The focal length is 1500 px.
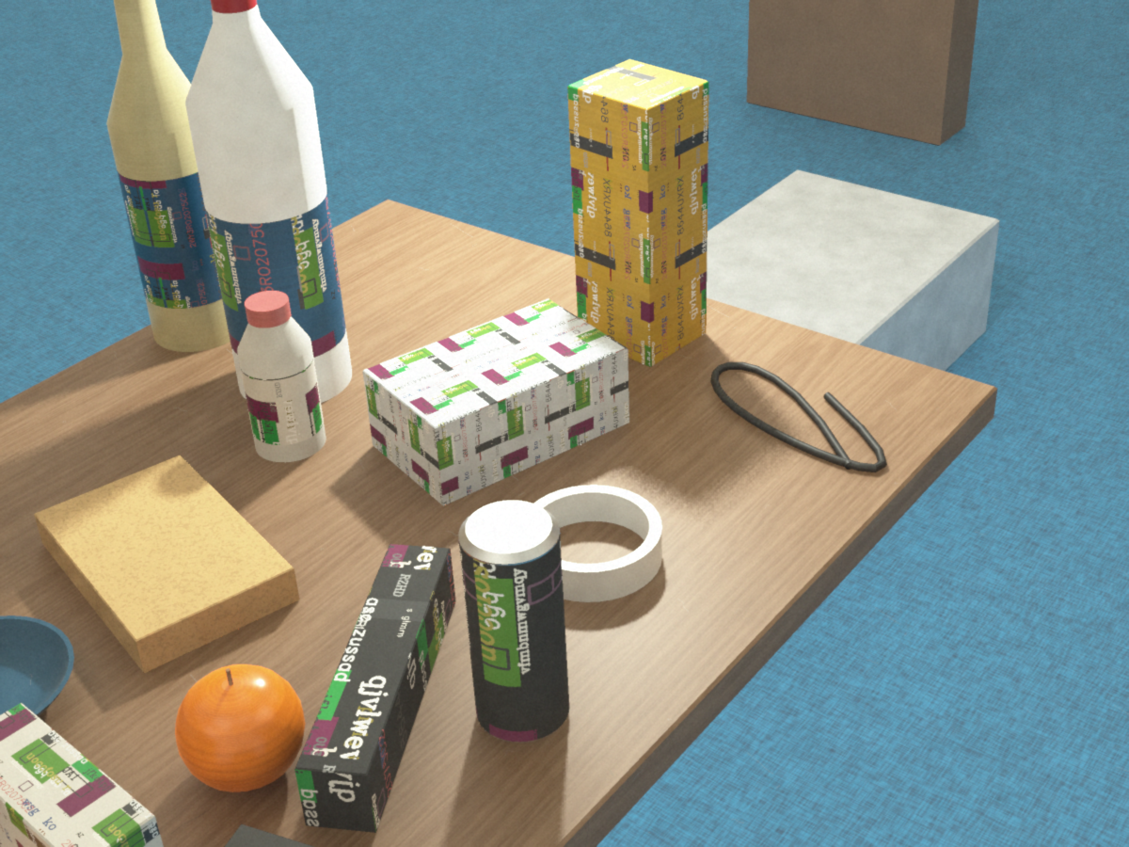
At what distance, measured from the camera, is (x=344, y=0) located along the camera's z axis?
169.92 inches

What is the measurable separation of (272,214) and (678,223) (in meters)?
0.300

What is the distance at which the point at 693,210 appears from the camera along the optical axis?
1.133 m

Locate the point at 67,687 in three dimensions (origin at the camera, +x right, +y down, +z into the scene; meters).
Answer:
(-0.295, 0.156, 0.888)

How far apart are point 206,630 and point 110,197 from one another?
2.513 meters

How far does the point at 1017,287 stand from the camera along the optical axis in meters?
2.719

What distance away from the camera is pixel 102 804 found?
1.930ft

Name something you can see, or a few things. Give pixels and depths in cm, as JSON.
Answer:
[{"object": "bottle", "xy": [266, 185], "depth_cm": 103.8}]

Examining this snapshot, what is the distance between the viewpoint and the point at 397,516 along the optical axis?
101.7cm

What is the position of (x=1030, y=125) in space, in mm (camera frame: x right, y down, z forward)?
(1039, -663, 3339)

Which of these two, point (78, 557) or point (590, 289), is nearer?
point (78, 557)

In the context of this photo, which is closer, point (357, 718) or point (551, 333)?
point (357, 718)

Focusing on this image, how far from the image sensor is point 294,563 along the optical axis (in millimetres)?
978

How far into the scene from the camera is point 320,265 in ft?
3.584

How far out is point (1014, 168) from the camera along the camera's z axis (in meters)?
3.149

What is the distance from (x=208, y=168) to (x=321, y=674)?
0.374m

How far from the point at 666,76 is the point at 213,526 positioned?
18.11 inches

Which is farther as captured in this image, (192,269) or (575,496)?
(192,269)
